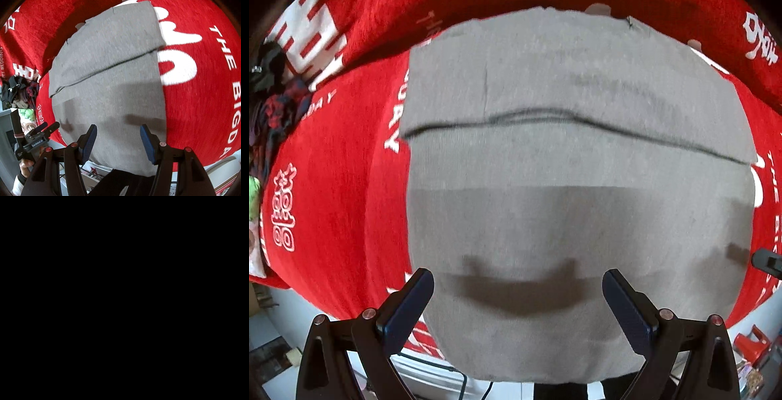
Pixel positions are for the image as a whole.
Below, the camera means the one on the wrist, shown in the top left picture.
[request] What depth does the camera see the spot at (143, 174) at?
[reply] 16.3 cm.
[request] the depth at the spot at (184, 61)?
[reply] 10.4 cm.
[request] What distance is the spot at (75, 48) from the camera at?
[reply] 23.2 cm.
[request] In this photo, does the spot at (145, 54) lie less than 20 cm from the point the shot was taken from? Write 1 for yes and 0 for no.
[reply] 1
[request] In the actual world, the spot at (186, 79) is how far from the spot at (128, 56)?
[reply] 9.9 cm.
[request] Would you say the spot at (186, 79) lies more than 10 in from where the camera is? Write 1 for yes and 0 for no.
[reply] 0
